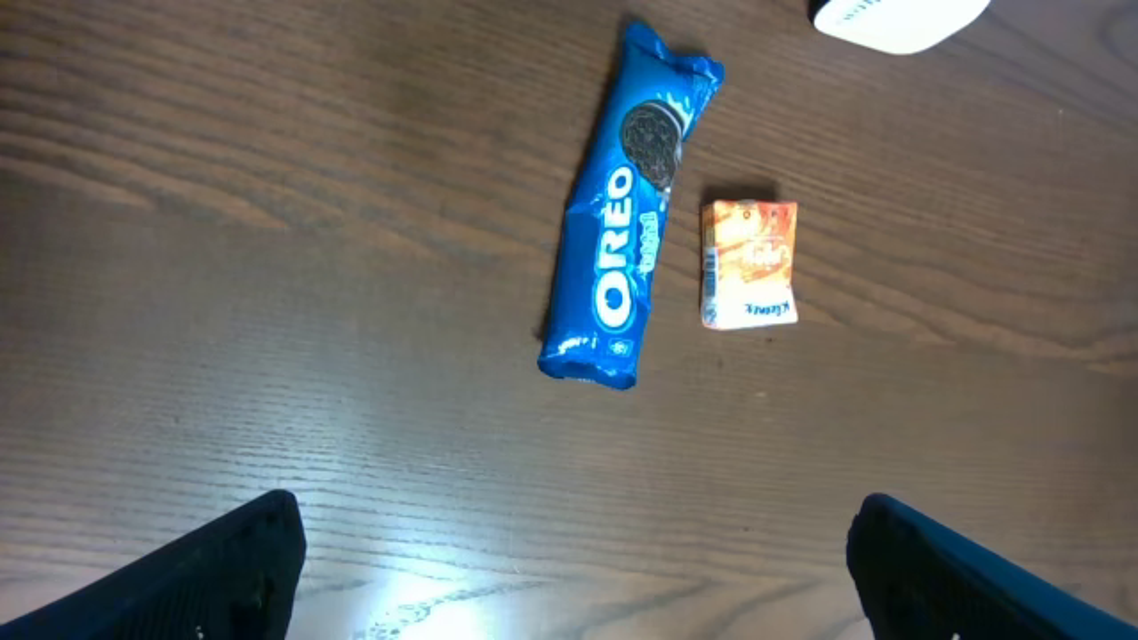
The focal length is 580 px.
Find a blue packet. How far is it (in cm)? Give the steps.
Position in the image: (665, 88)
Opposite edges: (576, 378), (671, 53)
Size in the image = √((671 - 576)² + (378 - 53)²) = 339 px
True size ≈ 18.7 cm
Depth = focal length · true size / size in the image = 580 · 18.7 / 339 = 32.0 cm
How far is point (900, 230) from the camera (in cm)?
39.9
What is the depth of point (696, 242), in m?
0.355
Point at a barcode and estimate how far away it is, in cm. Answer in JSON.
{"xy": [708, 251], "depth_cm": 33.8}
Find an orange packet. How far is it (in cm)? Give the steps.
Position in the image: (749, 224)
Opposite edges: (749, 201), (749, 326)
Size in the image = 326 - 201 = 125 px
True size ≈ 7.2 cm
Depth = focal length · true size / size in the image = 580 · 7.2 / 125 = 33.4 cm
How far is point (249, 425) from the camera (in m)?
0.294
